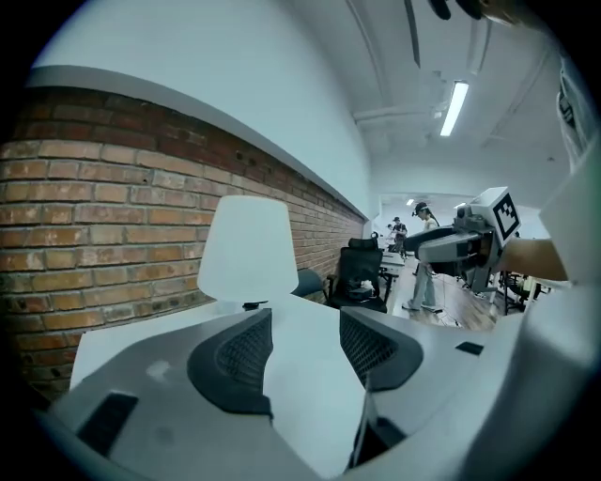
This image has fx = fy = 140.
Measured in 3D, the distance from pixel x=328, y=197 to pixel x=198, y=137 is 116.3 cm.
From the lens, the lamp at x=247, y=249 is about 22.7 cm away.
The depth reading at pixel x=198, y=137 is 38.3 cm.
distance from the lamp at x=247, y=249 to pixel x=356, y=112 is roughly 238.6 cm
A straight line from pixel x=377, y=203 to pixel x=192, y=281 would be 361.3 cm long.
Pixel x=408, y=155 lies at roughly 258.6 cm from the camera.
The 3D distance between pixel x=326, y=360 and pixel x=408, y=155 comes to 405.2 cm.
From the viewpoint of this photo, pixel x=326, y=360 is 28.8 cm away.
